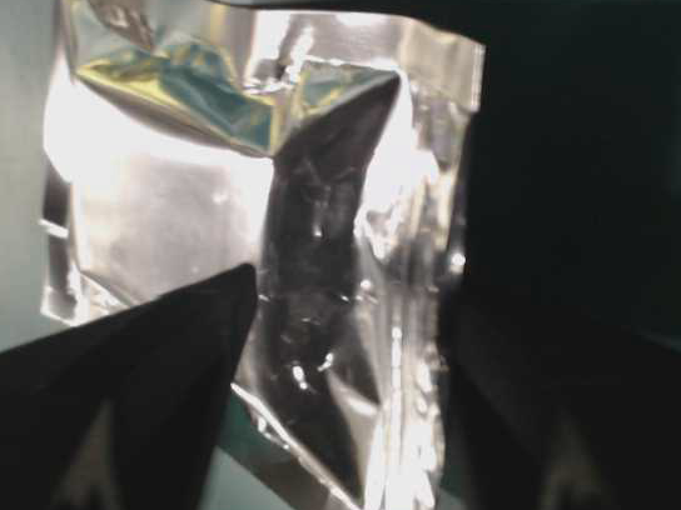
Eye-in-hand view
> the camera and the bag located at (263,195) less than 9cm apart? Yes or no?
no
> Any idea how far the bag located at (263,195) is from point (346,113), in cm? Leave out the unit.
3.1
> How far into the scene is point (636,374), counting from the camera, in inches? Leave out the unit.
3.8
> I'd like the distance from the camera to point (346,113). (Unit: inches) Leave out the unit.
6.3
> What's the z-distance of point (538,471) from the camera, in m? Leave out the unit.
0.116
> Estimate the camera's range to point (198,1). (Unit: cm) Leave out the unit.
19.9
